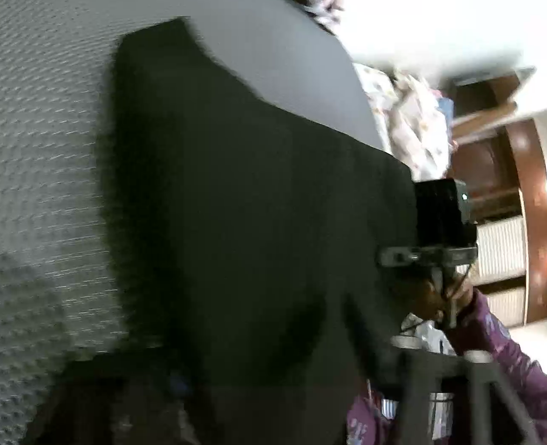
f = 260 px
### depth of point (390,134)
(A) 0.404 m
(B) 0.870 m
B

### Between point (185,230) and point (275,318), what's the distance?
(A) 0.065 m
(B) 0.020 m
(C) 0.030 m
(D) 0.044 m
A

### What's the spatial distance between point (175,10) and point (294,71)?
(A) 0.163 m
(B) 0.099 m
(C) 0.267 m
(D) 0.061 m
A

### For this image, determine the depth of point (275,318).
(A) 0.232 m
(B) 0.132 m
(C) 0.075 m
B

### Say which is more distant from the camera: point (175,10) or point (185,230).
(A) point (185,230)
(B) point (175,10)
B

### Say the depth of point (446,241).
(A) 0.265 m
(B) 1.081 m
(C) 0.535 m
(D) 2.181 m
A

